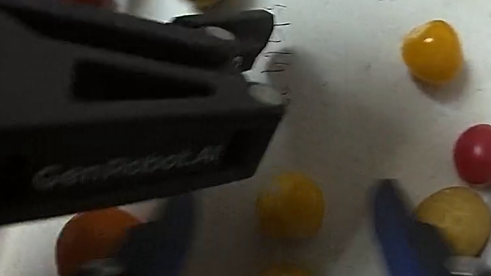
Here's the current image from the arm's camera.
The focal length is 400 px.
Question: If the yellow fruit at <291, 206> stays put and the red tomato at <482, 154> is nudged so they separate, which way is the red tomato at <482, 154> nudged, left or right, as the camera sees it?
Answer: right

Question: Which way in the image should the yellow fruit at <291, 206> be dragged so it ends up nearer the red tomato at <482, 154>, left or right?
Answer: right

